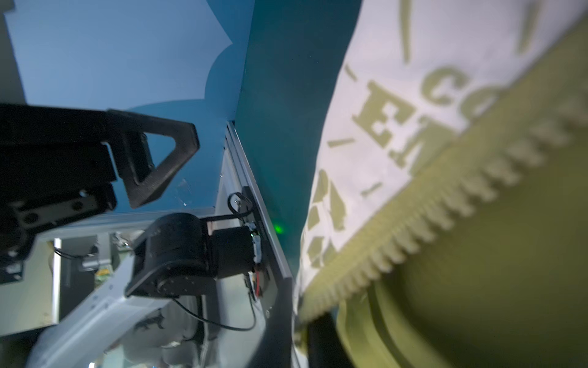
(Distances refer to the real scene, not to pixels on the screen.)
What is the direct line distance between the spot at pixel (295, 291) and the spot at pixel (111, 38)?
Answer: ~48.2 centimetres
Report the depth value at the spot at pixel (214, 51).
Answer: ~41.8 centimetres
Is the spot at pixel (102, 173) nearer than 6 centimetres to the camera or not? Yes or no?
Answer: no
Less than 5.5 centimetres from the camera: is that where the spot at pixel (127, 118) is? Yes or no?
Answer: no
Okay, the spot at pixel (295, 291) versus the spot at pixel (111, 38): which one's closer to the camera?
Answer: the spot at pixel (295, 291)
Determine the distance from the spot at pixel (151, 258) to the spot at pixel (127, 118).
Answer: ~15.8 centimetres
